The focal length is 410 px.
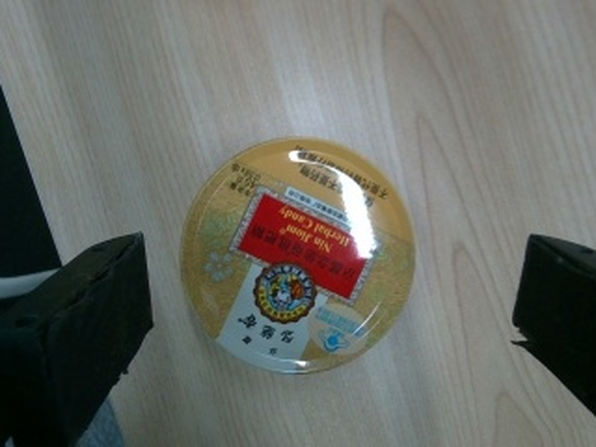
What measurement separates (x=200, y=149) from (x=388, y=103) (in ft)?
0.226

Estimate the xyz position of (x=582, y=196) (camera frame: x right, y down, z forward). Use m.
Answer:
(0.110, -0.010, 0.156)

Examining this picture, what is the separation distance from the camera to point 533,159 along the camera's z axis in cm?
15.4

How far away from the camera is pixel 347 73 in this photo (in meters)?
0.144

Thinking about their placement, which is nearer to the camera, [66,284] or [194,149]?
[66,284]

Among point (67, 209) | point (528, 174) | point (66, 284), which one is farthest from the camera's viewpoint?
point (528, 174)

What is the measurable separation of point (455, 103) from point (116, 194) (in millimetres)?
125

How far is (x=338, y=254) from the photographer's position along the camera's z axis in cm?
11.6

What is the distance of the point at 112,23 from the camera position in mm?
134

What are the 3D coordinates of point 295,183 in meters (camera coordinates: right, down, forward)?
(-0.001, -0.011, 0.114)

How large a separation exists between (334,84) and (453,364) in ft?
0.364

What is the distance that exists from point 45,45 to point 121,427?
0.130 m

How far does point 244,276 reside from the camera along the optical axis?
11.3cm

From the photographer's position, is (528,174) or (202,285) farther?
(528,174)

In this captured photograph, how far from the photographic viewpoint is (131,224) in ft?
0.445

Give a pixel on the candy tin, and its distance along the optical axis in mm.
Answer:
(298, 254), 114 mm

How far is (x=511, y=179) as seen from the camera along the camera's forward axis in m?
0.153

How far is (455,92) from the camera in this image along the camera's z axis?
15.0 centimetres
